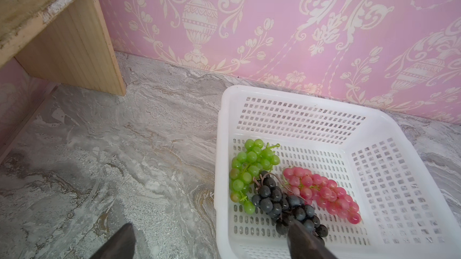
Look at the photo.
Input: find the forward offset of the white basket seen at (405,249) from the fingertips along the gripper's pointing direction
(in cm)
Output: About 11.5 cm.
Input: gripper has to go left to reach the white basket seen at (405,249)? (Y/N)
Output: N.
